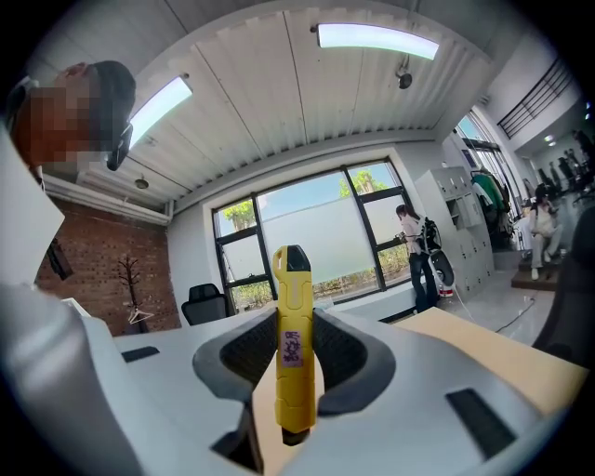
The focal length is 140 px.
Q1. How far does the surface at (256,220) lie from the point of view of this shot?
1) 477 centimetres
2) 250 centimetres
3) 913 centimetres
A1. 2) 250 centimetres

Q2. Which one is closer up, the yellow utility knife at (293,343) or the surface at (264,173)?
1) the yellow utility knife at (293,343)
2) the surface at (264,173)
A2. 1) the yellow utility knife at (293,343)

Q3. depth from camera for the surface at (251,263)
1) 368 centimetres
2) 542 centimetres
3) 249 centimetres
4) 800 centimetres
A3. 3) 249 centimetres

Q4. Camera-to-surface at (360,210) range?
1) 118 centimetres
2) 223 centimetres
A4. 2) 223 centimetres

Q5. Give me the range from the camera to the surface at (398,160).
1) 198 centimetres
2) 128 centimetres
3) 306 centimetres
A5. 1) 198 centimetres

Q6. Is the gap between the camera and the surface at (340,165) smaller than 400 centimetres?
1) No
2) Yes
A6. 2) Yes

